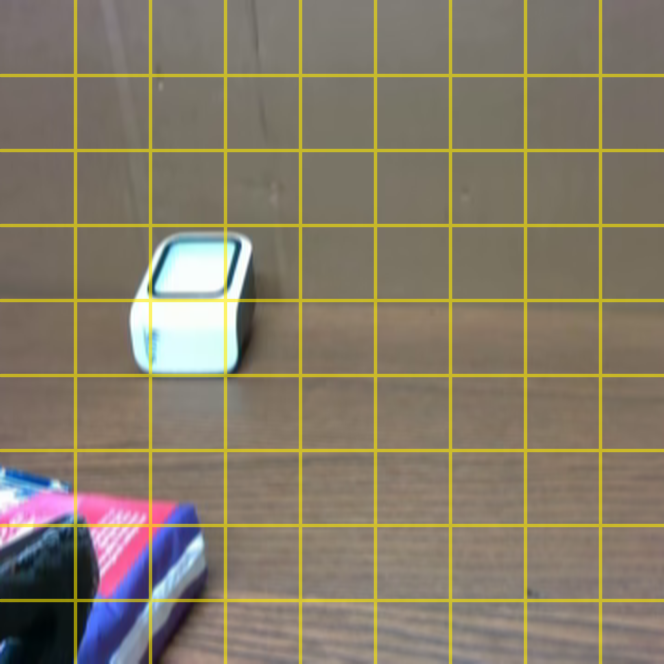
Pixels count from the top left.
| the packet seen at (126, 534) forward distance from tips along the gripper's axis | 0.133m |
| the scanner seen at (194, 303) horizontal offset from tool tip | Left 0.155m |
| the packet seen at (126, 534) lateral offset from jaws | Left 0.115m |
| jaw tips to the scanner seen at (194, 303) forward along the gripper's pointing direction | 0.384m |
